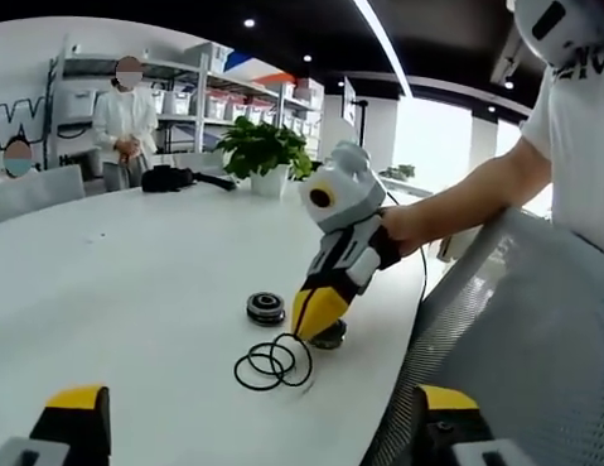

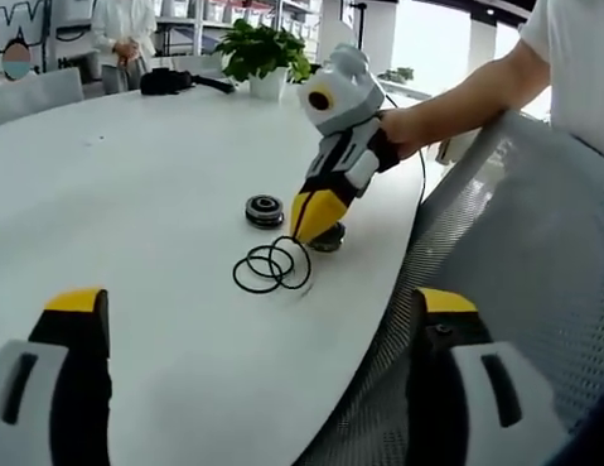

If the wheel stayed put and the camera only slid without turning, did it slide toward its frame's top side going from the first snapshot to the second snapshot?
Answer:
No.
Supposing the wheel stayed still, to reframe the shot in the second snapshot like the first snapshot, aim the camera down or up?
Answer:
Up.
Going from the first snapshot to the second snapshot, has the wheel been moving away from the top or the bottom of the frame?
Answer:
The bottom.
